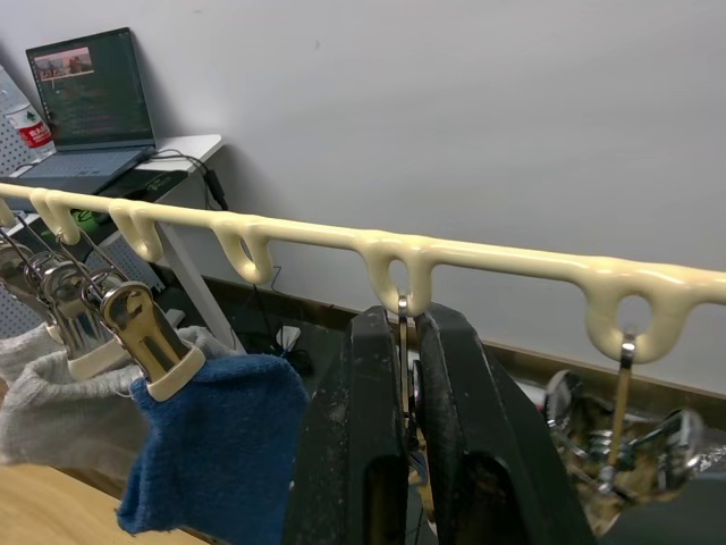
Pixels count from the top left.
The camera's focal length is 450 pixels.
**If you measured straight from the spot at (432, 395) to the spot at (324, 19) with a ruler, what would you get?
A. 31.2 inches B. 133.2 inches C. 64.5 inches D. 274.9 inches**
A

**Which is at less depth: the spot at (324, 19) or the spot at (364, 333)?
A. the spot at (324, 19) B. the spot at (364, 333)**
B

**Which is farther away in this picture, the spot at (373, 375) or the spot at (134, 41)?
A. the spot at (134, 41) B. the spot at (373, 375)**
A

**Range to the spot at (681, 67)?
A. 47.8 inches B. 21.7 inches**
B

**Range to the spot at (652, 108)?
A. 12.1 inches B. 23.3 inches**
B

